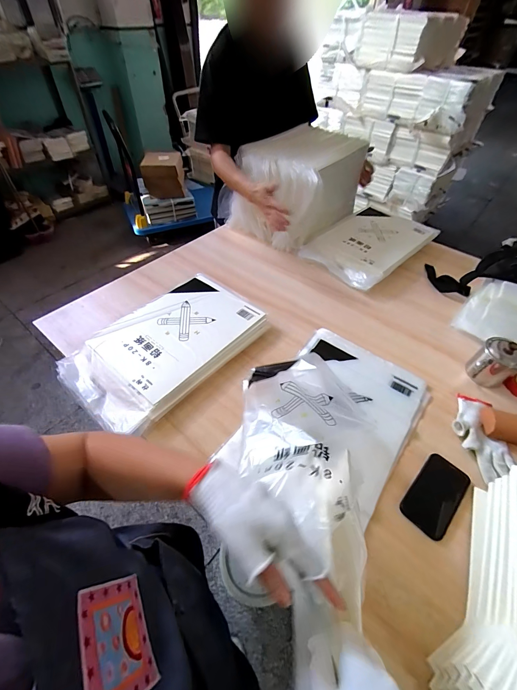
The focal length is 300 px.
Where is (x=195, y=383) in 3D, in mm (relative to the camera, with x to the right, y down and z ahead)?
(-141, 85, 660)

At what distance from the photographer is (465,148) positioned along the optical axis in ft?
6.69

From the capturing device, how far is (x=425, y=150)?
1.93 metres

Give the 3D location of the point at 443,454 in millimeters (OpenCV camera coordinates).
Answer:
(369, 218, 604)

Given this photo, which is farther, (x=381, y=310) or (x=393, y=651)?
(x=381, y=310)

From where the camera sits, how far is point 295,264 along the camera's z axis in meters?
1.01

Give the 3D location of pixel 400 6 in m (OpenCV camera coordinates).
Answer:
(0.726, -1.740, 1.580)

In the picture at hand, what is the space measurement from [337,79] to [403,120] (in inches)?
19.36

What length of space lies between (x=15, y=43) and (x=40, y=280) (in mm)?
1329

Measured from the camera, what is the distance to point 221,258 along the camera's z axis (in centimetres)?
105.2

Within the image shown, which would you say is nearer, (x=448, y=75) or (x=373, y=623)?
(x=373, y=623)

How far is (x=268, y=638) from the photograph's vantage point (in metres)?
1.00

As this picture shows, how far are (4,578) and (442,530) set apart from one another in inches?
23.80

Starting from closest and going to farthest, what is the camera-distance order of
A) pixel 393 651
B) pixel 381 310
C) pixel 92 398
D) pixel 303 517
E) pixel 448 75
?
pixel 303 517
pixel 393 651
pixel 92 398
pixel 381 310
pixel 448 75

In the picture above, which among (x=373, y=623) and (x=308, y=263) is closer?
(x=373, y=623)

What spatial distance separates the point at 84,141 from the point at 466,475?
291.7 centimetres

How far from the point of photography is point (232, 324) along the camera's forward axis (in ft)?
2.52

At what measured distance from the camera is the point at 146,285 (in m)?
0.92

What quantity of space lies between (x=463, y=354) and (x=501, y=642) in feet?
1.96

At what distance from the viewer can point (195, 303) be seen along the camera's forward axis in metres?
0.82

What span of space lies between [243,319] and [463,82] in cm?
192.4

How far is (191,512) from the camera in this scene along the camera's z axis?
1209 mm

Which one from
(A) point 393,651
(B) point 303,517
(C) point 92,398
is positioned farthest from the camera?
(C) point 92,398
